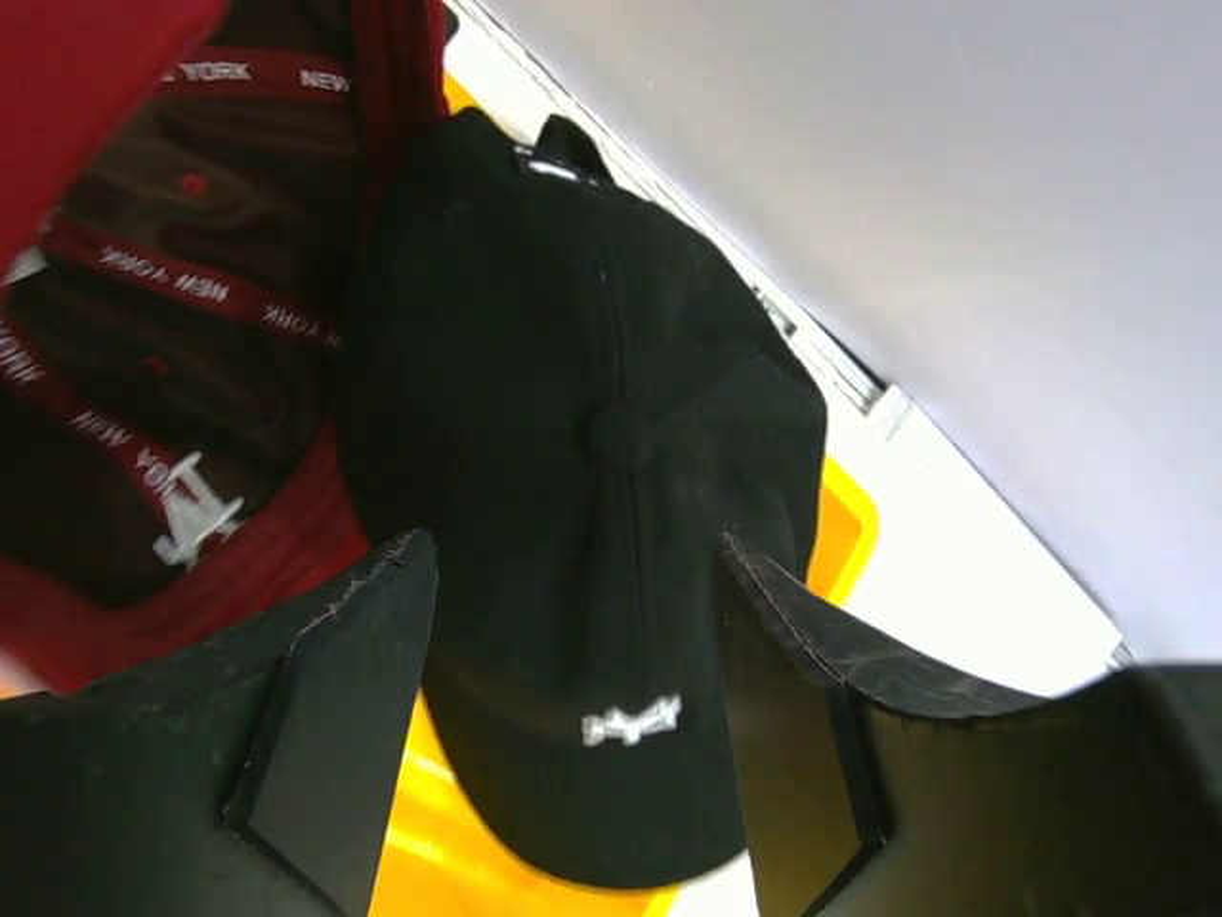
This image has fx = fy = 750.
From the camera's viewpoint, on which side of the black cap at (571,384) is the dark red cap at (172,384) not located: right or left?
right

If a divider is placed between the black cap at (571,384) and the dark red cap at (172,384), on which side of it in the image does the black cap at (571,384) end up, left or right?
right

